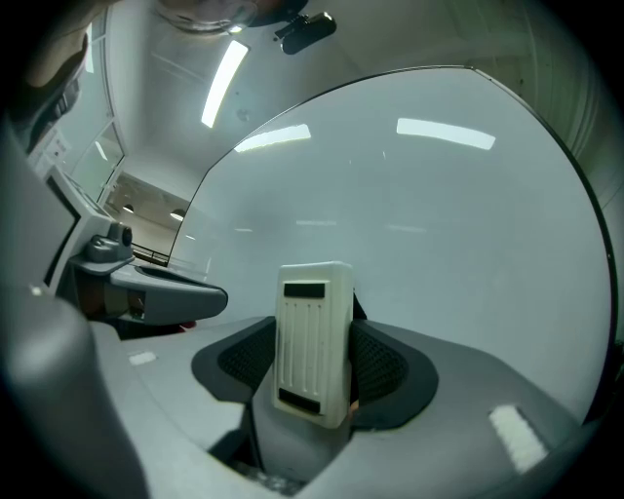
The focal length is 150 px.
- How much farther into the scene does the whiteboard at 410,214 lie than the eraser at 315,335?
1. 0.8 inches
2. 1.5 inches
3. 0.4 inches
4. 0.2 inches
- 2.
- How much distance separates the camera from point 375,289?
1. 4.7 inches
2. 12.9 inches
3. 7.8 inches
- 1.
- Tell me how far into the scene point 247,333 sits, measured from the camera.
1. 28.3 inches
2. 5.9 inches
3. 12.9 inches
4. 2.7 inches
- 4.
- Estimate the distance from the camera to point 327,337.
1. 1.4 inches
2. 3.1 inches
- 2.
- From the camera's viewpoint, is point 319,382 closer in than point 238,179?
1. No
2. Yes
- 2.
- When you look at this picture and think about how far things are from the camera, which would you say is nearer, point 409,198 or point 204,218?
1. point 204,218
2. point 409,198
- 2.
- Could you work out the distance between the eraser at 315,335 and point 204,218?
1. 14.2 inches
2. 6.3 inches
3. 9.5 inches
4. 21.4 inches
- 4.
